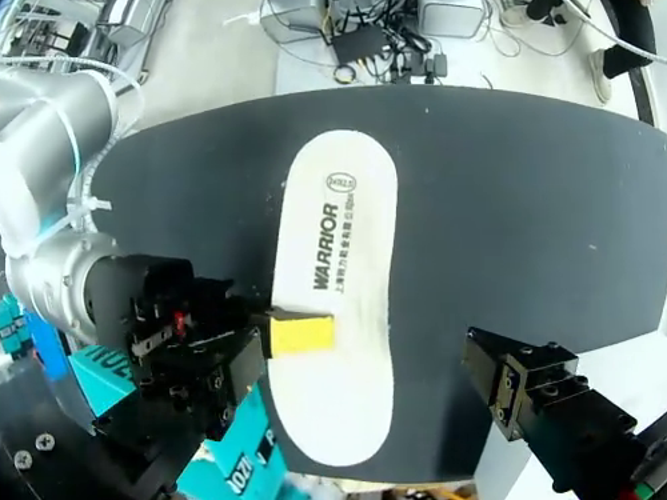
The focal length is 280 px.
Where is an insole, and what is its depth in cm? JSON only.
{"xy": [336, 224], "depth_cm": 16.1}
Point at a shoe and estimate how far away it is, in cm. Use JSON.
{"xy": [515, 18], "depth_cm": 85.1}
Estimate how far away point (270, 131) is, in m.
0.34
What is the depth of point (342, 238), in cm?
16.2
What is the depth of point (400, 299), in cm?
34.4
